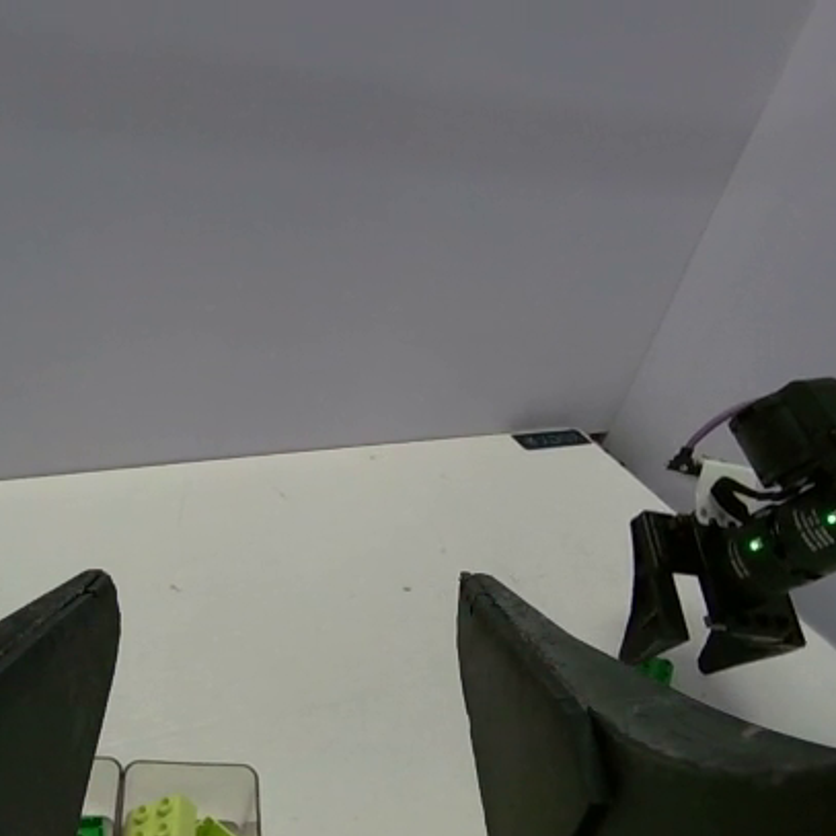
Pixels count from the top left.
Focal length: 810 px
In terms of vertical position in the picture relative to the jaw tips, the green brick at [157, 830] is further down.
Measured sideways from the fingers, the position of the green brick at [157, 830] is 8 cm to the left.
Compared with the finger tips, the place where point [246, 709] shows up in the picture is lower.
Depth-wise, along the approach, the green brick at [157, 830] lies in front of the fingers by 6 cm.
